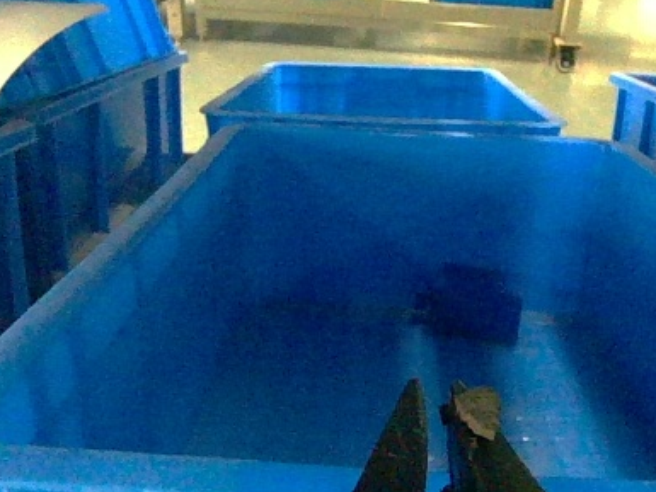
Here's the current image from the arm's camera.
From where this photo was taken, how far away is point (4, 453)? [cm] 16.9
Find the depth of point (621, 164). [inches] 19.8
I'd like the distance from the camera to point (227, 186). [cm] 50.6
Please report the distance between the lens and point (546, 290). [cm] 57.4
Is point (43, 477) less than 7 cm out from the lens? nope
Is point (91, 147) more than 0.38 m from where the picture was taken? yep
